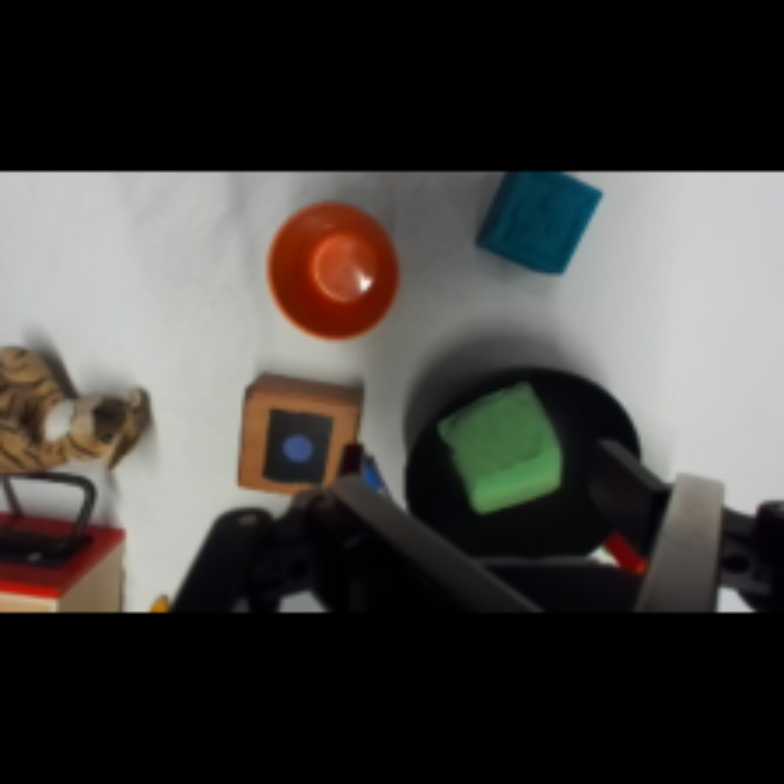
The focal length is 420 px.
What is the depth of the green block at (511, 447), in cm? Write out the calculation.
True span ≈ 8.1 cm
Edge pixels: (459, 471), (554, 428)
Apparent span = √((554 − 459)² + (471 − 428)²) = 104 px
Distance from the camera = focal length × true span ÷ apparent span = 420 × 8.1 ÷ 104 = 32.7 cm
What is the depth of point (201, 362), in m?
0.348
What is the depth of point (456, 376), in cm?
35.4
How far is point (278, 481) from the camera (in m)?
0.338
